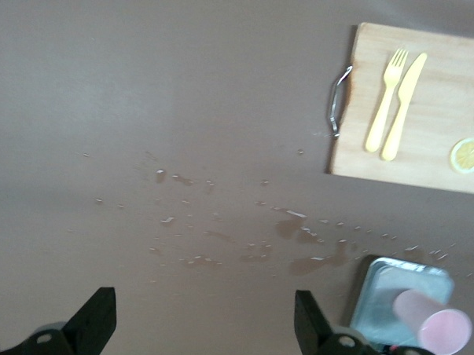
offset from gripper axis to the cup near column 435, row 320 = 31.9 centimetres right / 15.1 centimetres down
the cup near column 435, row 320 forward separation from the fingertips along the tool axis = 26.8 centimetres
